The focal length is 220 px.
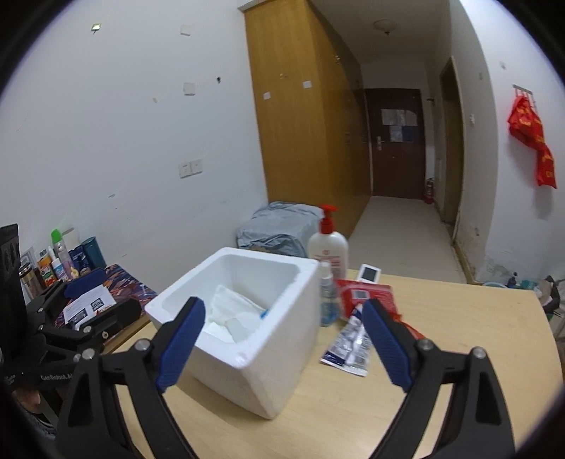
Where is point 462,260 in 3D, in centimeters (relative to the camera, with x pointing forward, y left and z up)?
(149.3, -166.6, -19.0)

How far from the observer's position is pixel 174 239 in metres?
1.146

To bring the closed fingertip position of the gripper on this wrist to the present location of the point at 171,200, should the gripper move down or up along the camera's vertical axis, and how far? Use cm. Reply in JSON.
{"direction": "up", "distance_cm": 26.4}

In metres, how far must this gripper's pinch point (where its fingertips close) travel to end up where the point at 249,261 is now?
0.205

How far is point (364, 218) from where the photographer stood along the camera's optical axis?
9.380 feet

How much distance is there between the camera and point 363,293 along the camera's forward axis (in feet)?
1.186

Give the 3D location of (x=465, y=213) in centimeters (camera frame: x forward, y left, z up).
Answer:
(153.0, -176.1, 25.6)

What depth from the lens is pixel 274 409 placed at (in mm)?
210

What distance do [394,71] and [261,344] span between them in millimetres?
4341

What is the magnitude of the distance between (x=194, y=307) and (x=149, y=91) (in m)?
1.299

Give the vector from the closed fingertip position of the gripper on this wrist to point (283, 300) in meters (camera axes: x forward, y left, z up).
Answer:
(0.097, 0.001, -0.028)

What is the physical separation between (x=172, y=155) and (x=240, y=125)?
0.666 meters

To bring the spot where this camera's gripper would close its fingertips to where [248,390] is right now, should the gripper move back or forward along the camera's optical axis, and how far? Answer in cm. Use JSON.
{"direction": "forward", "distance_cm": 4.4}

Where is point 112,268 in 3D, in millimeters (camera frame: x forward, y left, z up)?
(703, 727, -119)

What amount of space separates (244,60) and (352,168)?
1583mm

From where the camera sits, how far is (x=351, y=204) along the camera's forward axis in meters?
2.311

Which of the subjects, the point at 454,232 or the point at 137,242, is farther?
the point at 454,232

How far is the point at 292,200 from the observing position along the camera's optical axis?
182.9 centimetres

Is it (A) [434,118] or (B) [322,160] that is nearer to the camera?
(B) [322,160]

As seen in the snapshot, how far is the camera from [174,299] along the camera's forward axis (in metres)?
0.262

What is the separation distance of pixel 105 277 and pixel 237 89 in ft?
5.611

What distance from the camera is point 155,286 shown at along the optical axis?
3.452 ft

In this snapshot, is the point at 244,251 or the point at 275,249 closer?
the point at 244,251

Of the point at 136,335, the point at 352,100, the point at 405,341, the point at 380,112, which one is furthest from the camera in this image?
the point at 380,112

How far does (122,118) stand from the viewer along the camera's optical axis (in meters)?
0.722

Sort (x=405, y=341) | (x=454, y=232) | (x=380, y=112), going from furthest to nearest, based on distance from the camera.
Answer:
(x=380, y=112), (x=454, y=232), (x=405, y=341)

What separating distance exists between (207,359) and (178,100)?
53.41 inches
